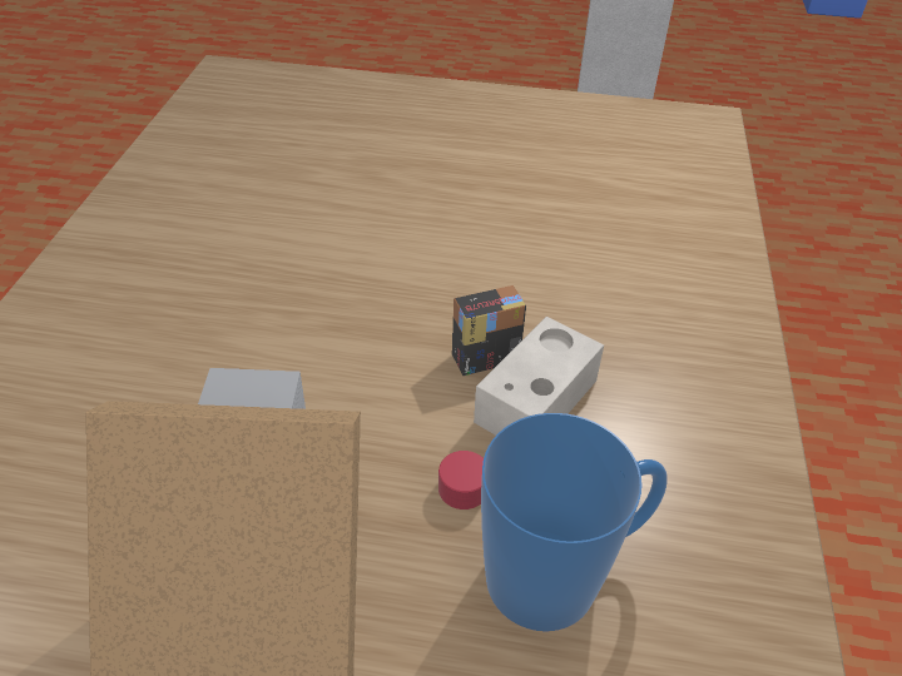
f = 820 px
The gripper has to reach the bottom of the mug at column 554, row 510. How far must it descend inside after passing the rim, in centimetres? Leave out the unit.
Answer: 12.6
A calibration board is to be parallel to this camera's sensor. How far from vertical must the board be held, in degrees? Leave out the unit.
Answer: 44
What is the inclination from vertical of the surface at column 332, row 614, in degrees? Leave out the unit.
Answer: 37
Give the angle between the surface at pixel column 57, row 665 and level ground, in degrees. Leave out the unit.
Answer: 0
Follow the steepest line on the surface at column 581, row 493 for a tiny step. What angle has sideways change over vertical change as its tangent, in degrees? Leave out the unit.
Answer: 5
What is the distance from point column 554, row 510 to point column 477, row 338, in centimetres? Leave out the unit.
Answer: 17.4
